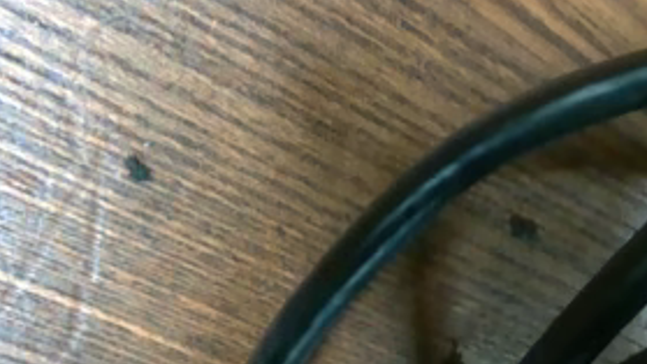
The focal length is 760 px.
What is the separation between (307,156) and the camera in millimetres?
92

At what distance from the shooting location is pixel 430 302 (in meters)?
0.097

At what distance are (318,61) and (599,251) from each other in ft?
0.144

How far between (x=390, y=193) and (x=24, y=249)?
0.140ft

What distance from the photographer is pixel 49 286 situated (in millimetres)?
96

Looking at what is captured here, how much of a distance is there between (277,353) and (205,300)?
0.036 ft

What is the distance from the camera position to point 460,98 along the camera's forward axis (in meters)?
0.090

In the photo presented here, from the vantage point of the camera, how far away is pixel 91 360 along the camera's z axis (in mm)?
99

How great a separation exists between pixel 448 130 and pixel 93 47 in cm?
4.0

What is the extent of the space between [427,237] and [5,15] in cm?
5.2

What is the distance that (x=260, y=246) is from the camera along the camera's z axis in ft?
0.311

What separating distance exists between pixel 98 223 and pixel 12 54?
0.020 meters

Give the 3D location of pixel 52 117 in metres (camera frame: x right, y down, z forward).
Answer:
(-0.029, -0.007, 0.090)

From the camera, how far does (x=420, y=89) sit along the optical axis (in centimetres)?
9.0

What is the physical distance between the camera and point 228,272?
0.096 meters

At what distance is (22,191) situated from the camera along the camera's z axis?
93mm

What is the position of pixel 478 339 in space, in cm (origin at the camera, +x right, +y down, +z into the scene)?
(2.1, 2.1, 9.9)

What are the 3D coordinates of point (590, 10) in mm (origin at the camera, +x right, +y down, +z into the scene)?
(32, -21, 87)
